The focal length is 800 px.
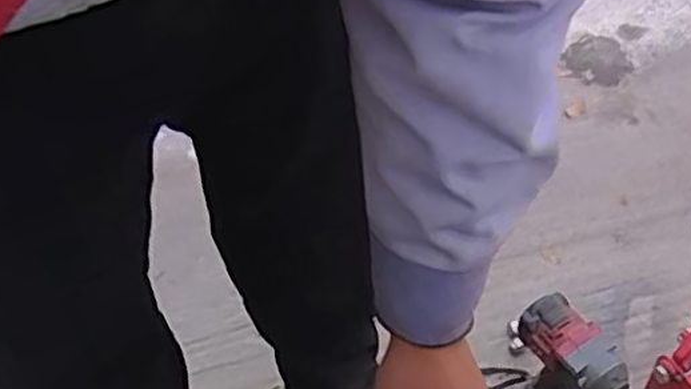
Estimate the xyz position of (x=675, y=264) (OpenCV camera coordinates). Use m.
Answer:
(0.551, 0.113, 1.273)

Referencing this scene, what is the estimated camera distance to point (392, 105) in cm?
42.2

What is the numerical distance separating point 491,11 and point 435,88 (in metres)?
0.047

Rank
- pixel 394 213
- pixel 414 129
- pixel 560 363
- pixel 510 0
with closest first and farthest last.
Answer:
pixel 510 0 < pixel 414 129 < pixel 394 213 < pixel 560 363

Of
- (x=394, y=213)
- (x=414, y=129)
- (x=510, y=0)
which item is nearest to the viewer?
(x=510, y=0)

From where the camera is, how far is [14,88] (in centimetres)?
68.3

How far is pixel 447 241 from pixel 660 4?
1.477 meters

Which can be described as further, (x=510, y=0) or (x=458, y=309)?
(x=458, y=309)

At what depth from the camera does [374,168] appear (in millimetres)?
468

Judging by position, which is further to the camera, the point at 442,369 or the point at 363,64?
the point at 442,369

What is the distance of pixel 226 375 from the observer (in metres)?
1.226

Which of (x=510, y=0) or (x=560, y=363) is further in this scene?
(x=560, y=363)

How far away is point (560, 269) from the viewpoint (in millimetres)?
1270

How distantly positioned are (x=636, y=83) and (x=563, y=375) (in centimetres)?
87.2

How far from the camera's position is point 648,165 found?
4.687ft

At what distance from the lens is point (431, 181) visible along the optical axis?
1.425ft

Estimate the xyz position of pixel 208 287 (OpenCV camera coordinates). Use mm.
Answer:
(-212, 150, 1326)

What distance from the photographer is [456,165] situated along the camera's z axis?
42.5cm

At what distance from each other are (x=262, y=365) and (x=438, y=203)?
867 millimetres

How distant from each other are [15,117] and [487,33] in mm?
441

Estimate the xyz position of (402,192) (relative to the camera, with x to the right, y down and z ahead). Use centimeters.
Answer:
(3.2, -0.1, 44.9)

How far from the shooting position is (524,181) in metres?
0.463

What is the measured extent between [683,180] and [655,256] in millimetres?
185
